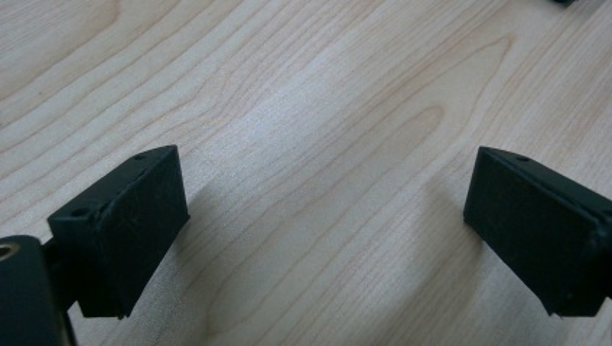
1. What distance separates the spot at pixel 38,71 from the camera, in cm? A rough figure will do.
Approximately 12 cm.
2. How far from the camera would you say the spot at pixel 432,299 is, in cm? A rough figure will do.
Approximately 9 cm.
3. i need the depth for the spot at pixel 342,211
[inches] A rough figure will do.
Approximately 4 in.
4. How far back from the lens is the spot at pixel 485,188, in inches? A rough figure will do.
Approximately 3 in.
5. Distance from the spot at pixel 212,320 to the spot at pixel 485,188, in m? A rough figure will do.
Approximately 0.08 m.
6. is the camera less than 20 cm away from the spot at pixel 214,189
Yes.
